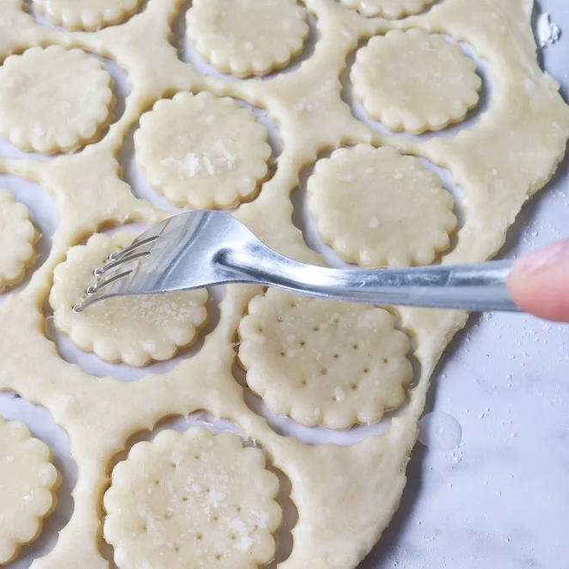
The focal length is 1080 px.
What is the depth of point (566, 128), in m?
0.420
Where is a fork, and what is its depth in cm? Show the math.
Location: (258, 262)
Opposite edges: (111, 255), (507, 293)
Span in the image = sqrt((507 - 111)**2 + (293 - 255)**2) = 398 px
Real span ~ 12.9 cm
Depth = focal length * real span / span in the image = 1080 * 12.9 / 398 = 35.0 cm
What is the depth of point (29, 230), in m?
0.406
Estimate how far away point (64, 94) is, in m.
0.437
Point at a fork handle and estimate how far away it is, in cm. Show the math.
Location: (384, 281)
Opposite edges: (219, 261), (509, 294)
Span in the image = sqrt((509 - 219)**2 + (294 - 261)**2) = 292 px
Real span ~ 8.0 cm
Depth = focal length * real span / span in the image = 1080 * 8.0 / 292 = 29.6 cm
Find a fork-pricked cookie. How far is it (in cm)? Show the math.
Location: (324, 359)
Opposite edges: (238, 331), (407, 384)
Span in the image = sqrt((407 - 238)**2 + (384 - 331)**2) = 177 px
Real span ~ 6.2 cm
Depth = focal length * real span / span in the image = 1080 * 6.2 / 177 = 37.8 cm
